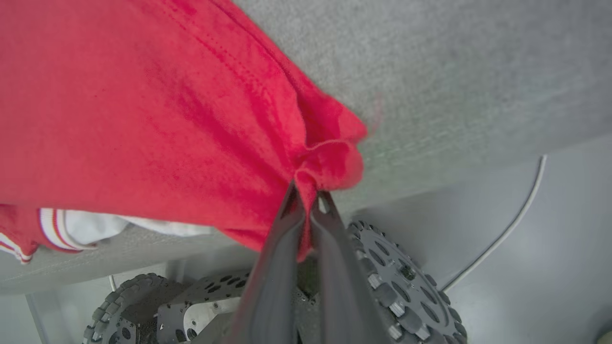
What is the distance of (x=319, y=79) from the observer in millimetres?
96

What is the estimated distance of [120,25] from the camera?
10.1 centimetres

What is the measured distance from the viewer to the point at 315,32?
0.296 ft

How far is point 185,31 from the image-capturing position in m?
0.100

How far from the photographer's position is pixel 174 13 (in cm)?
9.9

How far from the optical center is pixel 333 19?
0.091 meters

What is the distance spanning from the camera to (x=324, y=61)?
0.303ft

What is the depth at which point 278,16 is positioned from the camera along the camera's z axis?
9.2 cm
